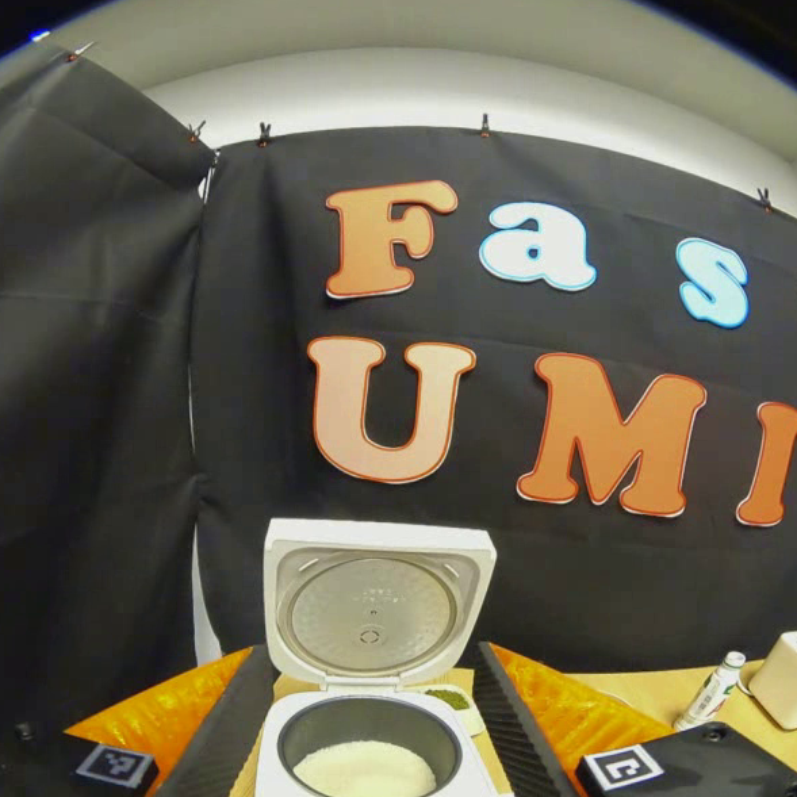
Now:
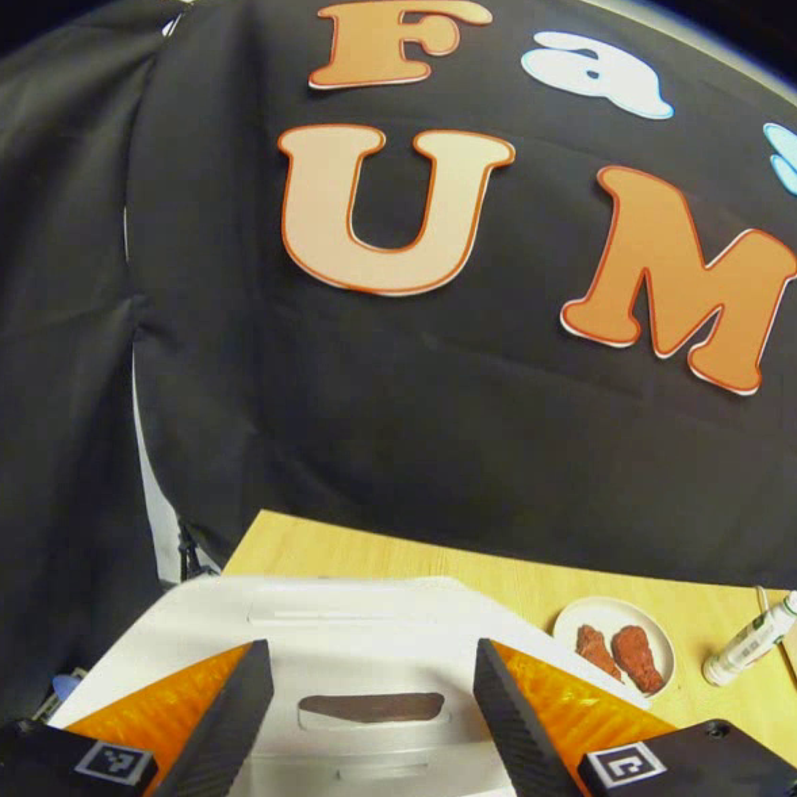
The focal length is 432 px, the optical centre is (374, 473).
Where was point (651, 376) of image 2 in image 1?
[593, 520]
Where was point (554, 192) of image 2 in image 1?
[505, 386]
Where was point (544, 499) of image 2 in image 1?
[523, 623]
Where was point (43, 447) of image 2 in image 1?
[125, 582]
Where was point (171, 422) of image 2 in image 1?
[223, 573]
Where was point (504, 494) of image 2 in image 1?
[491, 622]
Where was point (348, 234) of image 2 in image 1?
[362, 436]
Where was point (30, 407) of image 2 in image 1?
[119, 550]
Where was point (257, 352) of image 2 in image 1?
hidden
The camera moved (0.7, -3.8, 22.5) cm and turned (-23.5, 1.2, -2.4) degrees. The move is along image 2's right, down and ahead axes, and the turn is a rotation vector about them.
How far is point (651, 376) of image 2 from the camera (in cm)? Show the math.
Match in image 1: (593, 520)
Lens distortion: too large to triangulate
Estimated depth ≈ 50.5 cm
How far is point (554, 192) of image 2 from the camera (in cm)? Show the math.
Match in image 1: (505, 386)
Lens distortion: too large to triangulate
Estimated depth ≈ 39.5 cm
